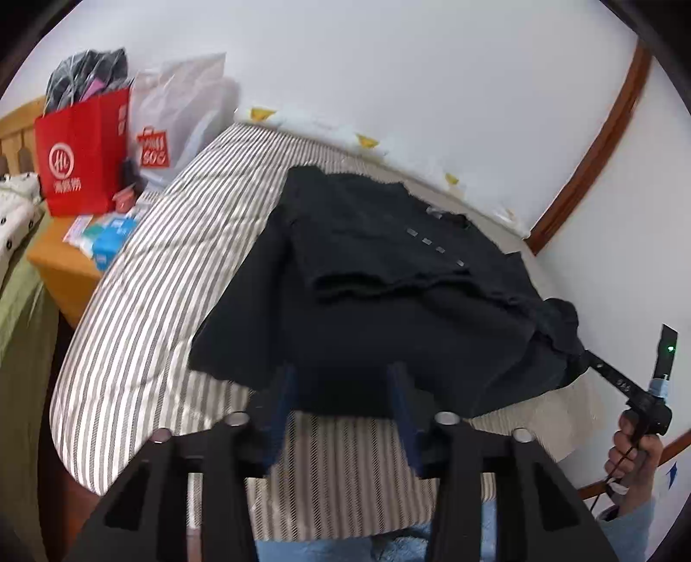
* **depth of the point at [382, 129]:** 0.530 m
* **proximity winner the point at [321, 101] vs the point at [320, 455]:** The point at [320, 455]
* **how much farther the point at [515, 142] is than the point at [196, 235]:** 0.289 m
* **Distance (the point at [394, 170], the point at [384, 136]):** 0.091 m
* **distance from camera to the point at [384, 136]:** 0.542 m
